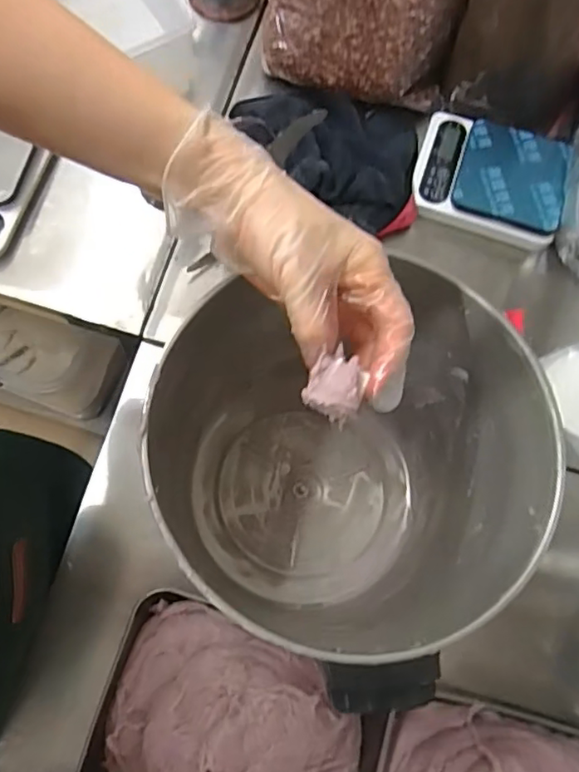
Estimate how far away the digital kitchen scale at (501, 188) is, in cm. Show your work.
Edge pixels: (416, 161), (564, 203)
Actual size ~ 18.2 cm
Size in the image = sqrt((564 - 416)**2 + (203 - 161)**2) = 154 px
Focal length ~ 590 px
Depth = focal length * actual size / size in the image = 590 * 18.2 / 154 = 69.7 cm
